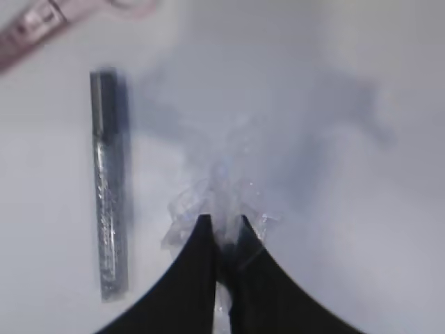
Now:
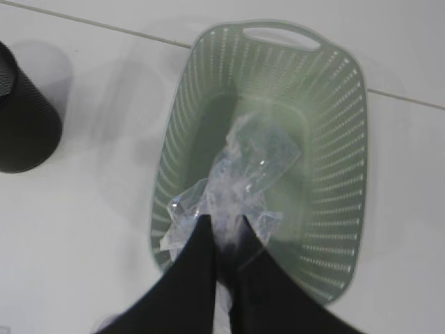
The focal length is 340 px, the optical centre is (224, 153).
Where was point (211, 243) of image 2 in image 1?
on the gripper
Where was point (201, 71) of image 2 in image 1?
out of view
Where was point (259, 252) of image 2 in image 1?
on the gripper
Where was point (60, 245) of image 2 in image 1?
out of view
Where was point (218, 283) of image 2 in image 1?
on the gripper
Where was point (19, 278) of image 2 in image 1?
out of view
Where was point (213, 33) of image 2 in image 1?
out of view
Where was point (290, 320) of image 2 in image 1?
on the gripper
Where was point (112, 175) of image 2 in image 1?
out of view
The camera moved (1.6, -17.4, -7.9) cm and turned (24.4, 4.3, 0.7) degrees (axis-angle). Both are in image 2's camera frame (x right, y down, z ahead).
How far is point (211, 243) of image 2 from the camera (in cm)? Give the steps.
Match in image 1: it moves with the camera, so can't triangulate
Depth ~ 9.7 cm
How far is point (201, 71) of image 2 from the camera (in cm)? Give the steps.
Match in image 1: out of view, so can't triangulate
Depth ~ 30.2 cm
